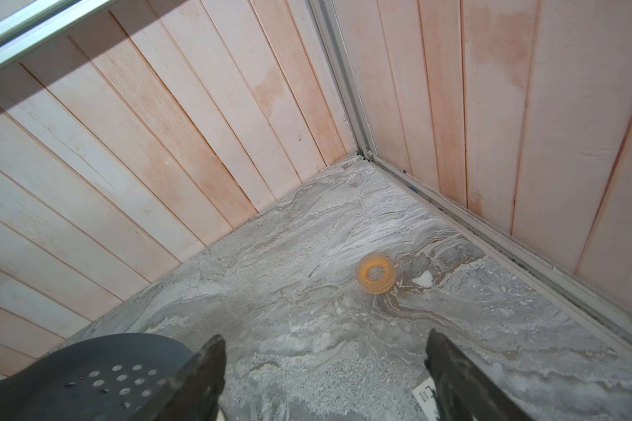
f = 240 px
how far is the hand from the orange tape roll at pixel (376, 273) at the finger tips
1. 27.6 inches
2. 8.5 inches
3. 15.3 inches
2. 8.5 inches

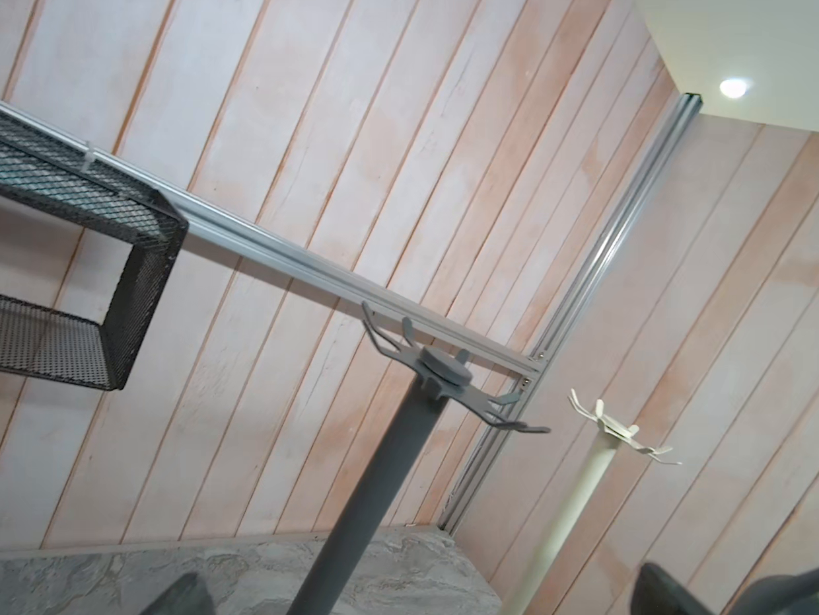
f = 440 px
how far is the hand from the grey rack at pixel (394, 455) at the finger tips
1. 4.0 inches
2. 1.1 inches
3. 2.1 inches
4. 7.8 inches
1. 4.0 inches

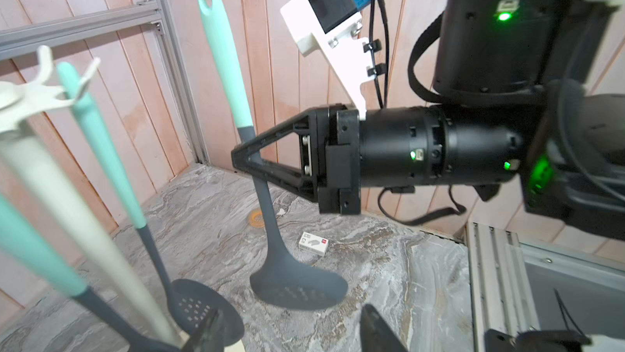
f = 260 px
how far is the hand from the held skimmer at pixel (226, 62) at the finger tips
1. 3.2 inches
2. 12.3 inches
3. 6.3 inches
3. 6.3 inches

